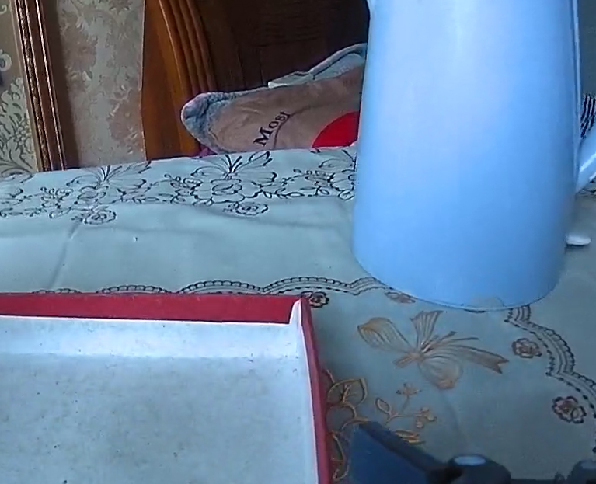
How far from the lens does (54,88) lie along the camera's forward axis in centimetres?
100.1

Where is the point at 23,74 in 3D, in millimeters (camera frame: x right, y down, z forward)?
(-473, -308, 919)

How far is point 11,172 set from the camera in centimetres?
94.8

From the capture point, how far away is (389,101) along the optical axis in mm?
329

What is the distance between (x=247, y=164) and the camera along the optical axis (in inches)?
22.07

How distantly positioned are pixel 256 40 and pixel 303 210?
3.098 ft

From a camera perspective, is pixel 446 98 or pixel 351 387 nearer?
pixel 351 387

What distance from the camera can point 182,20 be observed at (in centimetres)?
109.5

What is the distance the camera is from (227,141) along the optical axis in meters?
1.047

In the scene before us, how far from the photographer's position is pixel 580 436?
23.2cm

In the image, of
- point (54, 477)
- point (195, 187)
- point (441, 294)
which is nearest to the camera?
point (54, 477)

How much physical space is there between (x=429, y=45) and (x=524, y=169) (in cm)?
8.6

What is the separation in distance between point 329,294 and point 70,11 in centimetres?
94.6

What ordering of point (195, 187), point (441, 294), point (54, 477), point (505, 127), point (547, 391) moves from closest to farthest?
point (54, 477), point (547, 391), point (505, 127), point (441, 294), point (195, 187)

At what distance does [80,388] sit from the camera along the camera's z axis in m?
0.251

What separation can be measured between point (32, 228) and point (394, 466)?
39.2 centimetres

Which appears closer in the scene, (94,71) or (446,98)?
(446,98)

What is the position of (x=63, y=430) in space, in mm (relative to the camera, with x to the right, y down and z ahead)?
(-99, 82, 225)

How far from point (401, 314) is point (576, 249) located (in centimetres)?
17.9

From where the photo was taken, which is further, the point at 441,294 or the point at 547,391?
the point at 441,294

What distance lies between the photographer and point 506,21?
282mm

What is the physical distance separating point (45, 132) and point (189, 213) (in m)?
0.685

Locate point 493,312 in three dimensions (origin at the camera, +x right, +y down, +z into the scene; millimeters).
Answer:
(118, 39, 330)
